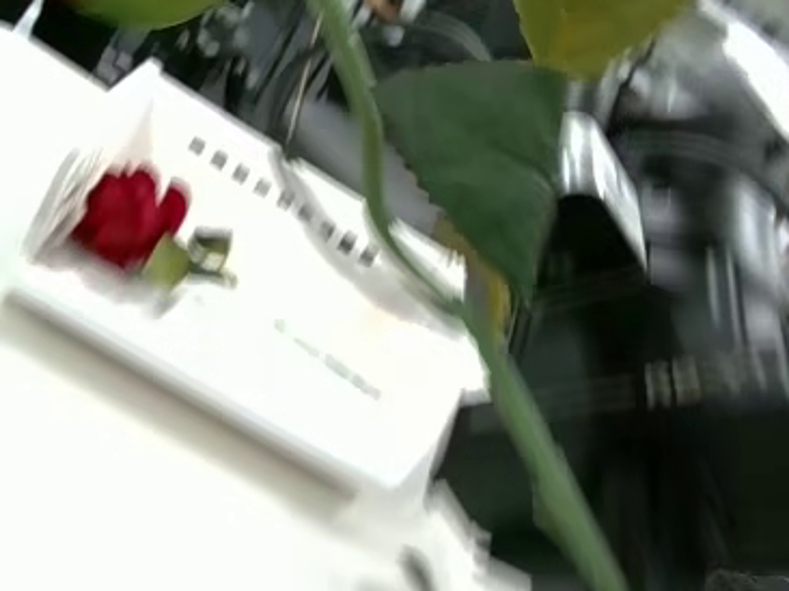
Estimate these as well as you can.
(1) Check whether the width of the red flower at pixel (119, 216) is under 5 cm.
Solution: no
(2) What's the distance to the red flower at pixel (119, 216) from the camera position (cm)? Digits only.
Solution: 67.6
